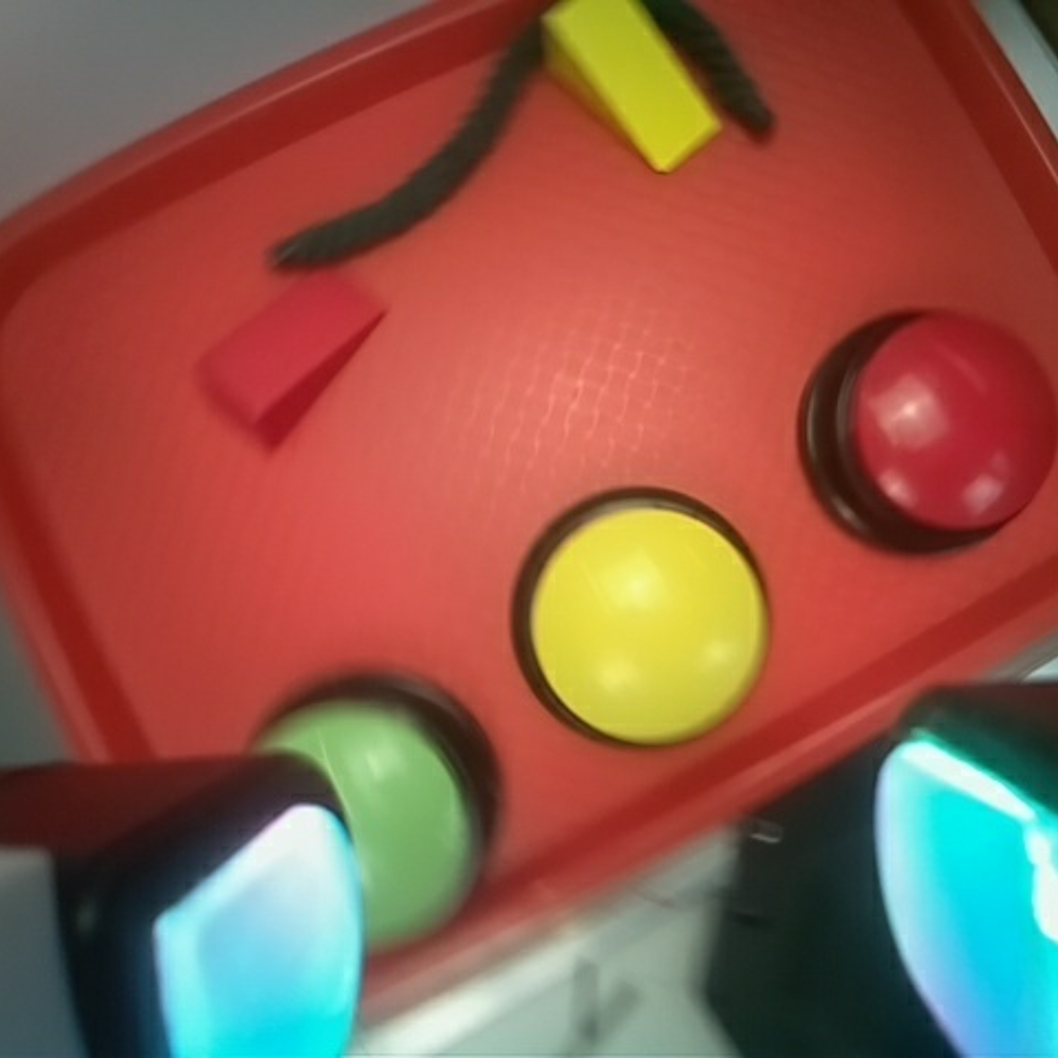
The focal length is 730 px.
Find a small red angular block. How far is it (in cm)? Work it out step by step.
Position in the image: (287, 360)
Opposite edges: (228, 416), (340, 280)
Span in the image = √((340 - 228)² + (416 - 280)²) = 176 px
Real span ≈ 6.2 cm
Depth = focal length · real span / span in the image = 730 · 6.2 / 176 = 25.7 cm
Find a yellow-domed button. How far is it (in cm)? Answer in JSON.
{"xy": [644, 622], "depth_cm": 22.1}
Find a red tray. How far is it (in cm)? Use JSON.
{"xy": [510, 417], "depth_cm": 26.0}
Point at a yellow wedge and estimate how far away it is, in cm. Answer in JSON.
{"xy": [627, 78], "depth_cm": 25.3}
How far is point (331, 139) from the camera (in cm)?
26.4
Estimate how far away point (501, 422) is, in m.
0.260
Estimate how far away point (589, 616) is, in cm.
22.1
